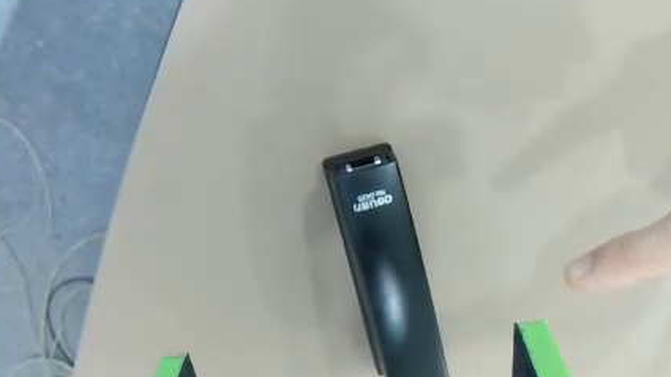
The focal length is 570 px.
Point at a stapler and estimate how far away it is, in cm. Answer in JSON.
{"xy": [386, 281], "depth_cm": 22.9}
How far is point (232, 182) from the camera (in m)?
0.267
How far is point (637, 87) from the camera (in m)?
0.261
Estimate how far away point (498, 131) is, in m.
0.265
